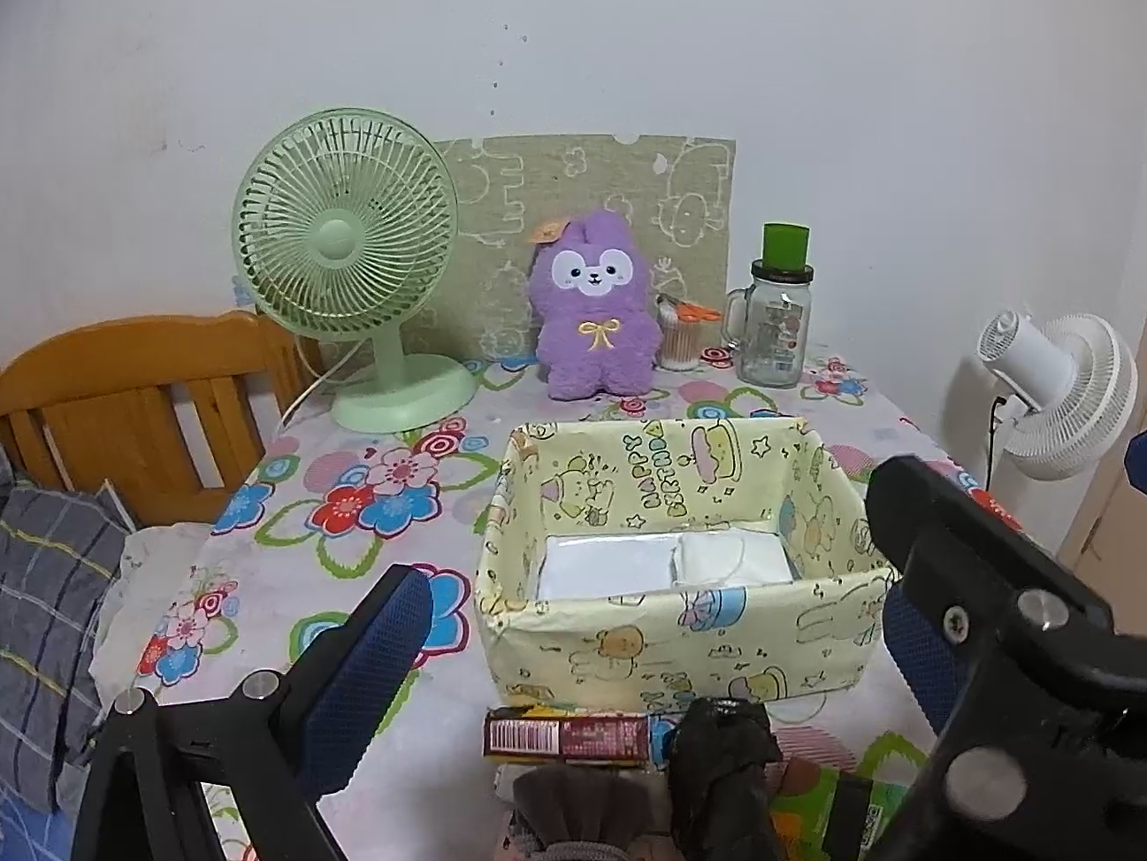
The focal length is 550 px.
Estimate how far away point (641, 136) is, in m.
0.602
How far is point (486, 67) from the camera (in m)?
0.524
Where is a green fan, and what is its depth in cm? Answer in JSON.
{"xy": [347, 210], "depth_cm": 37.5}
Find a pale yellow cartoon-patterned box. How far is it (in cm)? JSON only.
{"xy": [774, 641], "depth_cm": 23.1}
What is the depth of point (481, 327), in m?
0.674
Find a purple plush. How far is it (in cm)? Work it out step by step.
Pixel: (587, 285)
Edge pixels: (538, 313), (647, 299)
Size in pixels = sqrt((647 - 538)^2 + (313 - 299)^2) = 110 px
Actual size: about 12.2 cm
Distance from the camera = focal length * actual size / size in pixels = 550 * 12.2 / 110 = 61.0 cm
